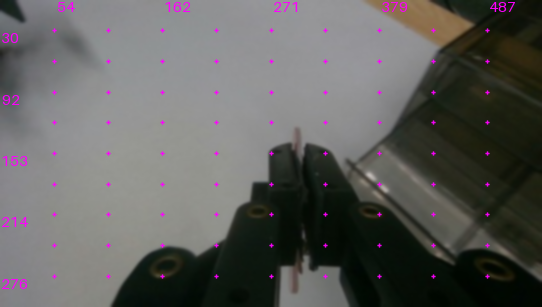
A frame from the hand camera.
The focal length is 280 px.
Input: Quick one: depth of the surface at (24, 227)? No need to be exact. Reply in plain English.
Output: 22 cm.
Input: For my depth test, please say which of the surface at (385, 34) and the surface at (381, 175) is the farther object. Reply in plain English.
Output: It would be the surface at (385, 34).
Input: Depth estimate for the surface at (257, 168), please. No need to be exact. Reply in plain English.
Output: The depth is 24 cm.
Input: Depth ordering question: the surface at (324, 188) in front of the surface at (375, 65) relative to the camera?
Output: yes
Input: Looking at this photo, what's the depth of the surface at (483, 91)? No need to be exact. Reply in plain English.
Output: The camera is 16 cm from the surface at (483, 91).
